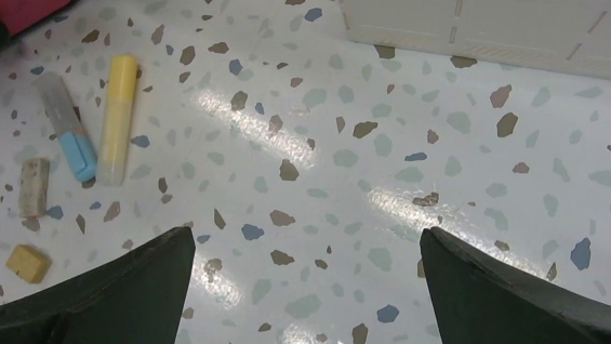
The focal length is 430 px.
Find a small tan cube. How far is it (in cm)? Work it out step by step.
Position in the image: (27, 261)
Opposite edges: (12, 252), (45, 274)
Size in the image = sqrt((45 - 12)^2 + (274 - 252)^2) = 40 px
True size ≈ 3.6 cm
Depth = focal length * true size / size in the image = 430 * 3.6 / 40 = 38.7 cm
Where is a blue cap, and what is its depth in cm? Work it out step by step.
Position in the image: (78, 149)
Opposite edges: (70, 131), (90, 178)
Size in the image = sqrt((90 - 70)^2 + (178 - 131)^2) = 51 px
True size ≈ 4.6 cm
Depth = focal length * true size / size in the image = 430 * 4.6 / 51 = 38.8 cm
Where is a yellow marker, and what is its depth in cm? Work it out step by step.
Position in the image: (123, 65)
Opposite edges: (108, 185), (126, 56)
Size in the image = sqrt((126 - 108)^2 + (185 - 56)^2) = 130 px
True size ≈ 11.7 cm
Depth = focal length * true size / size in the image = 430 * 11.7 / 130 = 38.7 cm
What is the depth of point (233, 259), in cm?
34.0
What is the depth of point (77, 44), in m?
0.416
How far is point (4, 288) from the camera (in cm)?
38.0
